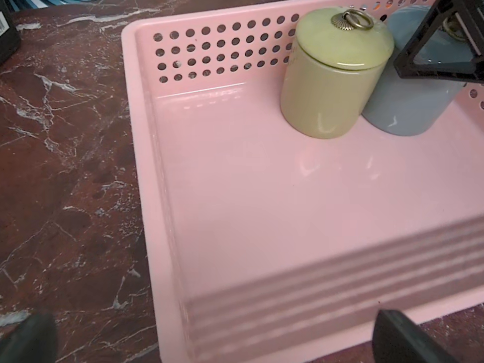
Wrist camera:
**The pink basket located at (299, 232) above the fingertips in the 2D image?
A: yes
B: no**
A

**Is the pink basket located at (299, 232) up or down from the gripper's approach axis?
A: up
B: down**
B

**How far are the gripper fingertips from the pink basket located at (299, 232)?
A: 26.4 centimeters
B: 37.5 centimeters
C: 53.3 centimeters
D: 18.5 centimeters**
D

